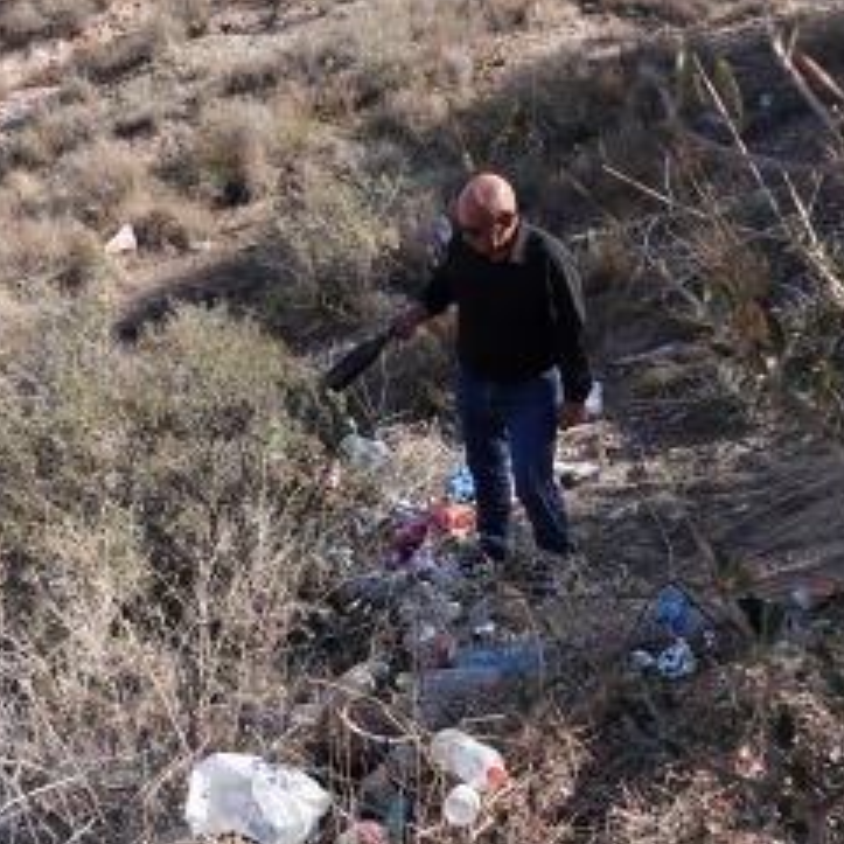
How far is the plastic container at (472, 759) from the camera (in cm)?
372.0
